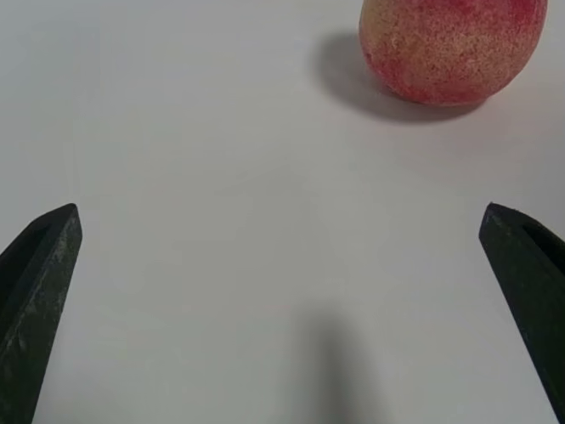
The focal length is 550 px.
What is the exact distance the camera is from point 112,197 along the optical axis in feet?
0.783

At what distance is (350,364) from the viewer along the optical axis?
0.187 m

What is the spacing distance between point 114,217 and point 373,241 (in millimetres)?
109

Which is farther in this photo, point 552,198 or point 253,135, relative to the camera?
point 253,135

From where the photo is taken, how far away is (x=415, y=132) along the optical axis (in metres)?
0.254

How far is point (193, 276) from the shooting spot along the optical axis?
21.1 centimetres

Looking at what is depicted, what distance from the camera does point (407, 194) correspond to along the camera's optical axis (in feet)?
0.762

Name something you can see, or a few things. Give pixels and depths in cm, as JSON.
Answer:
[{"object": "peach", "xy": [452, 13], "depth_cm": 21.7}]

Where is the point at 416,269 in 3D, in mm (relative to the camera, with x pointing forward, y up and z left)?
(209, -22, -49)

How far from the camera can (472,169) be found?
0.239m

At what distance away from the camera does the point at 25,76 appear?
299mm

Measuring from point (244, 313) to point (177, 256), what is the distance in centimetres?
3.8

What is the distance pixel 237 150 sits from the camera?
0.831 feet

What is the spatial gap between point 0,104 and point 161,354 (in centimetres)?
18.2

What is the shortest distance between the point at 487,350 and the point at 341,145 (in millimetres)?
107

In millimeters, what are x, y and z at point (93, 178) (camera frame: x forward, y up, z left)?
(247, 16, 88)

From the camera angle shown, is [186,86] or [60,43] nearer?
[186,86]
